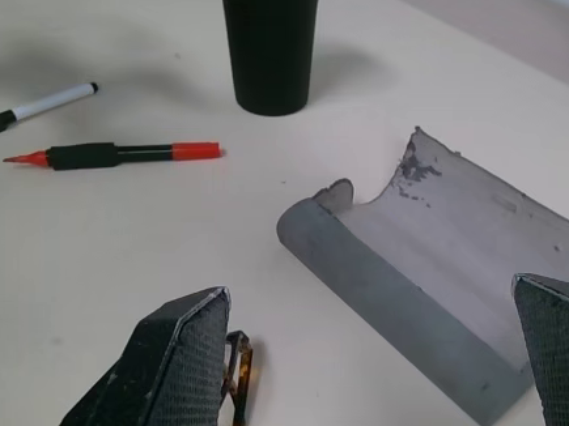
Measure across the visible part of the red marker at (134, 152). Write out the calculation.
Actual span ≈ 13.9 cm
Edges: (8, 162), (218, 147)
Apparent span = √((218 - 8)² + (162 - 147)²) = 211 px
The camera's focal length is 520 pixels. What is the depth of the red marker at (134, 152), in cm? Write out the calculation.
Distance = focal length × actual span / apparent span = 520 × 13.9 / 211 = 34.3 cm
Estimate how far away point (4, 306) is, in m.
0.260
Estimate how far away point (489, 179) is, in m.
0.288
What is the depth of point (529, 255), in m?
0.281
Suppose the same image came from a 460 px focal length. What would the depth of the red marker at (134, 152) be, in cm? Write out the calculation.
Distance = focal length × actual span / apparent span = 460 × 13.9 / 211 = 30.3 cm
